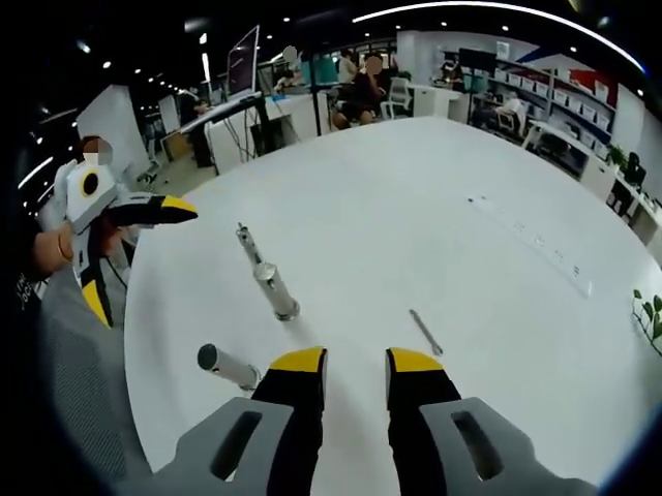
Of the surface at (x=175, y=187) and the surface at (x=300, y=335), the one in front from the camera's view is the surface at (x=300, y=335).
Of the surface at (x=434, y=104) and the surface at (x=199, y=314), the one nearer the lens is the surface at (x=199, y=314).
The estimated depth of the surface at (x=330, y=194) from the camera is 13.7 inches.
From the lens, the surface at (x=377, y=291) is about 8.5 inches away.
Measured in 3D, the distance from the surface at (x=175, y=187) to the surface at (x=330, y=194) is 133.8 inches.
